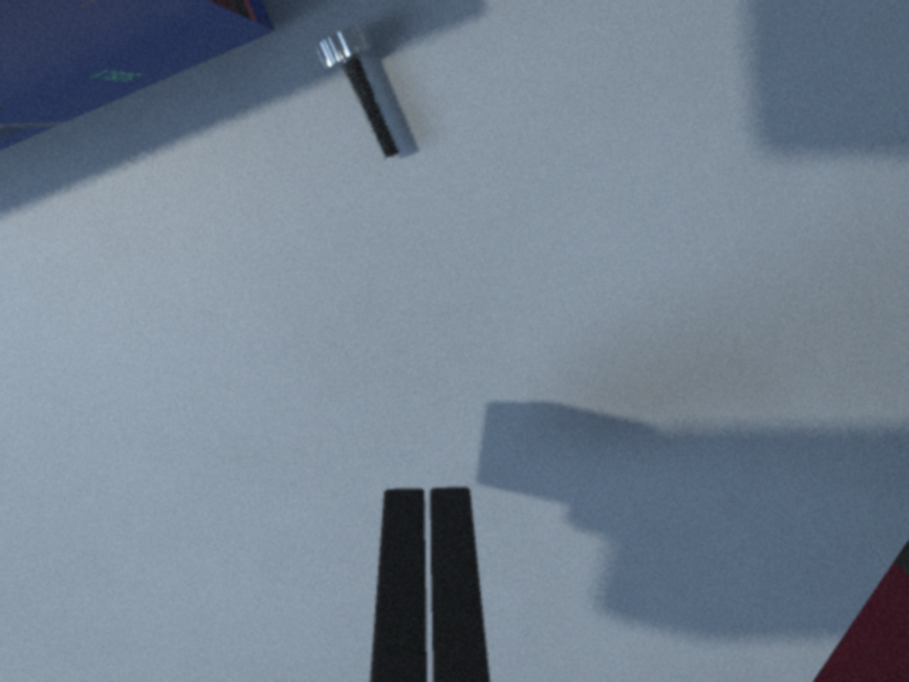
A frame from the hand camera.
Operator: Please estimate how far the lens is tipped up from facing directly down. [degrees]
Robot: 22
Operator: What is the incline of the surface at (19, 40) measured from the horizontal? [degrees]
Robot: 90
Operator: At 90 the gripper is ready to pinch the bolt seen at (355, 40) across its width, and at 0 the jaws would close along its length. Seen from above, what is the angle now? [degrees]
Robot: 67
